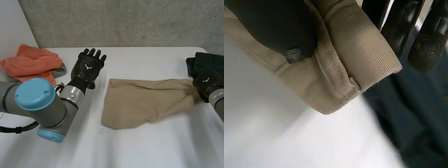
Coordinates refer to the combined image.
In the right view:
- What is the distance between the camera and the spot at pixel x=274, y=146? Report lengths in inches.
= 7.9
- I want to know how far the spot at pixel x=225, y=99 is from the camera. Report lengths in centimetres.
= 17.2
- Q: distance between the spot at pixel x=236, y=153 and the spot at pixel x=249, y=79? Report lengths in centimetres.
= 5.7
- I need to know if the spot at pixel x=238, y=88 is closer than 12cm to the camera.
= Nope.
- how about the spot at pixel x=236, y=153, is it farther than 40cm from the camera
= Nope.
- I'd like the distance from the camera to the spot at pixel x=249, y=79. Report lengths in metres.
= 0.189
